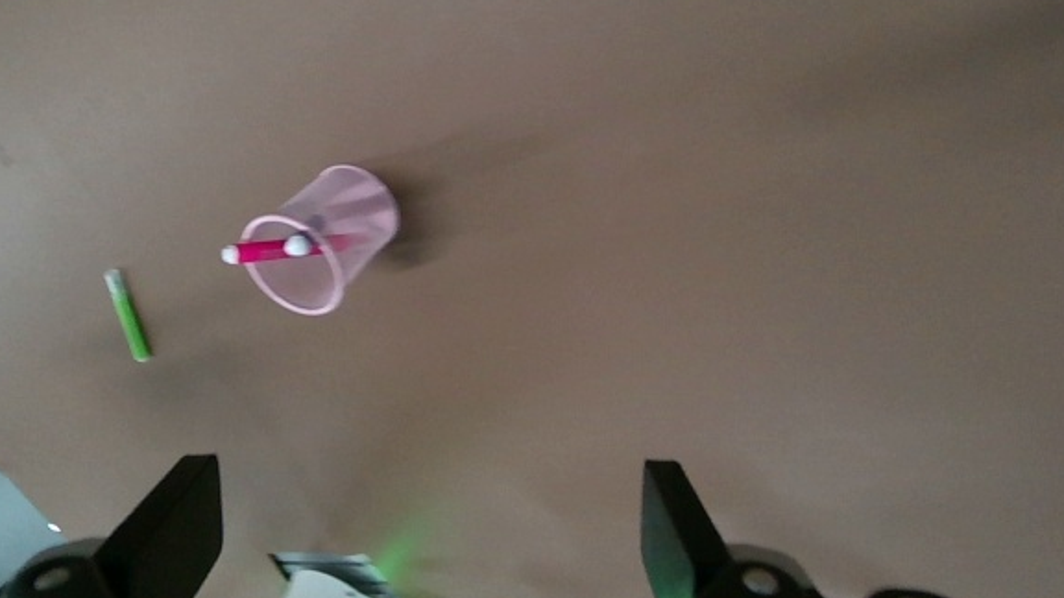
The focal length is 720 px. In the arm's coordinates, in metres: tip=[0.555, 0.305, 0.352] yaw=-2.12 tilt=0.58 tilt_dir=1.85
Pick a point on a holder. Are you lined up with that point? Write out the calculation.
Holder: at (326, 240)
Where the gripper would land: (691, 46)
Gap right in the picture ≈ -0.231 m
Gap up in the picture ≈ -0.149 m
Picture right, in the arm's axes = (cos(yaw), sin(yaw)) = (cos(-2.12), sin(-2.12)) = (-0.522, -0.853)
Picture up, in the arm's axes = (-sin(yaw), cos(yaw)) = (0.853, -0.522)
Move = gap right × picture right + gap up × picture up = -0.231 × (-0.522, -0.853) + (-0.149) × (0.853, -0.522) = (-0.007, 0.275) m
New position = tip + move = (0.555, 0.305) + (-0.007, 0.275) = (0.548, 0.580) m
Length of the move = √((-0.007)² + 0.275²) = 0.275 m
Lined up (within 0.02 m)? 0.275 ≥ 0.02, so no
